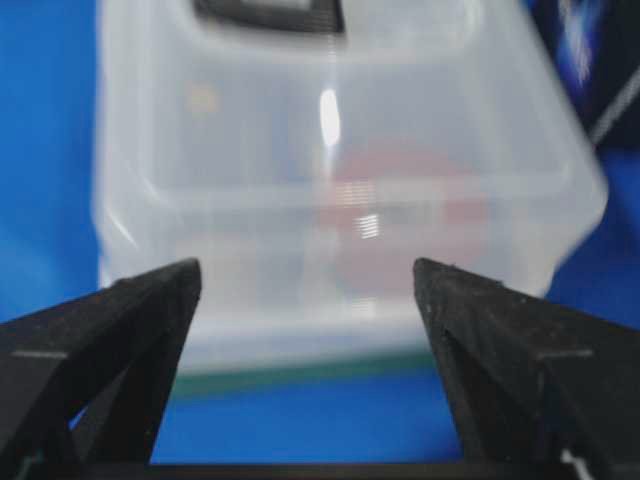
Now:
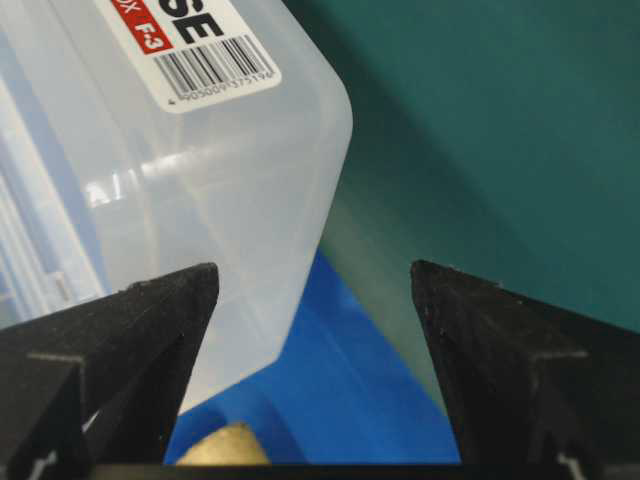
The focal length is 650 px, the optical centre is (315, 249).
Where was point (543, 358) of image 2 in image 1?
on the gripper
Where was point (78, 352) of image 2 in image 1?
on the gripper
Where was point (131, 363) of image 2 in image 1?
on the gripper
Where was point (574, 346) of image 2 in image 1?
on the gripper
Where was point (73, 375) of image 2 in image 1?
on the gripper
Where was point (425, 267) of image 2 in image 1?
on the gripper
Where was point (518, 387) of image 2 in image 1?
on the gripper
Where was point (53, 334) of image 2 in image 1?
on the gripper
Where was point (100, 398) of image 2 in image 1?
on the gripper
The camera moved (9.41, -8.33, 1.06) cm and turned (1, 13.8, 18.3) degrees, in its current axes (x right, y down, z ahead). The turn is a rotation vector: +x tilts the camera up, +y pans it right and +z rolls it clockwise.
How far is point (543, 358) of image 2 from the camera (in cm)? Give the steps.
Same point in image 1: it moves with the camera, so can't triangulate
Depth by eye ≈ 8.9 cm
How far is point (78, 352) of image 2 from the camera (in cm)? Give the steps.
Same point in image 1: it moves with the camera, so can't triangulate
Depth by eye ≈ 9.2 cm
